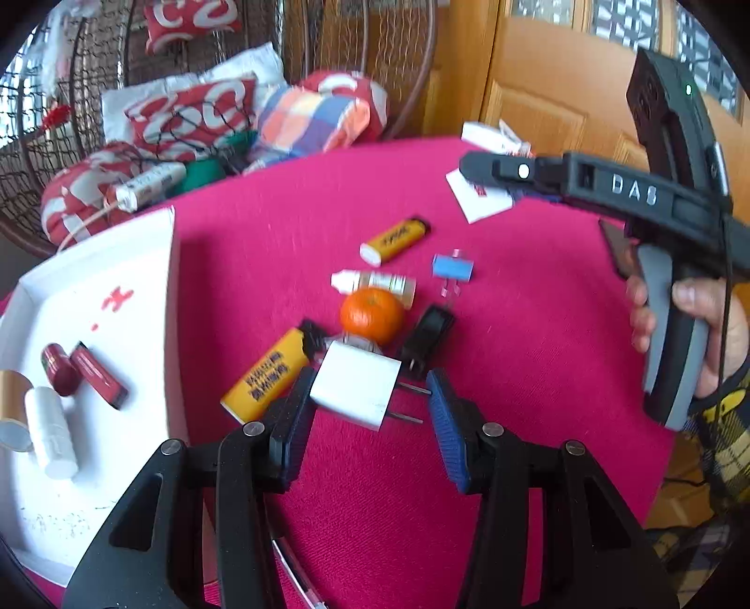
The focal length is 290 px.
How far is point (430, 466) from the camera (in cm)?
13.9
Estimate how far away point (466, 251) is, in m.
0.270
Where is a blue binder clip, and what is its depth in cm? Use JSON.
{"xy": [452, 268], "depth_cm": 23.4}
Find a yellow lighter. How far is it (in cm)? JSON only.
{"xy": [266, 377], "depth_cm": 15.6}
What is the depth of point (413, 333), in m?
0.166
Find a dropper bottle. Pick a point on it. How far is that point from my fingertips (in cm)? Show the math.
Where the fingertips would meet: at (369, 381), depth ≈ 13.1 cm
Dropper bottle: at (375, 283), depth ≈ 20.3 cm
Forward = object depth - fingertip depth = 20.3 - 13.1 = 7.2 cm
Right of the fingertips ≈ 0.4 cm
Down from the fingertips ≈ -5.1 cm
Total distance = sqrt(forward^2 + right^2 + down^2) = sqrt(7.2^2 + 0.4^2 + (-5.1)^2) = 8.8 cm
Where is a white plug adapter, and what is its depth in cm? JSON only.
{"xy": [356, 391], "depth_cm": 10.0}
